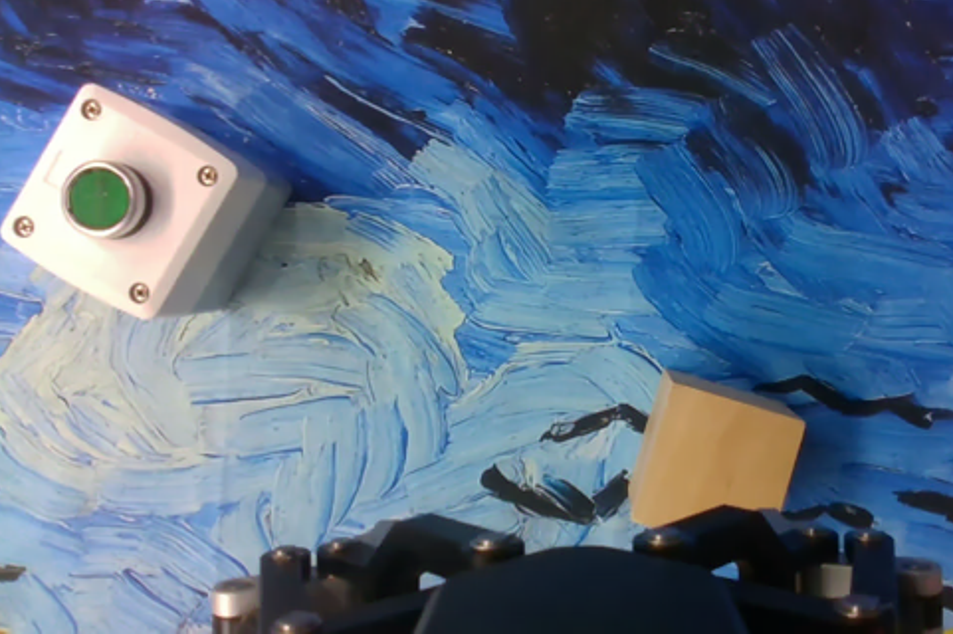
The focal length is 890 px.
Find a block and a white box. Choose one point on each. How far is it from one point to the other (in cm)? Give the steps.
Block: pixel (722, 436), depth ≈ 36.6 cm
White box: pixel (163, 270), depth ≈ 34.9 cm
Difference in the image plane ≈ 23.0 cm
Depth difference = 36.6 - 34.9 = 1.7 cm
Straight-line distance = √(difference in the image plane² + depth difference²) = √(23.0² + 1.7²) = 23.1 cm
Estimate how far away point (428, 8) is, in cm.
42.2
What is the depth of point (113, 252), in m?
0.347
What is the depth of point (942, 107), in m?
0.425
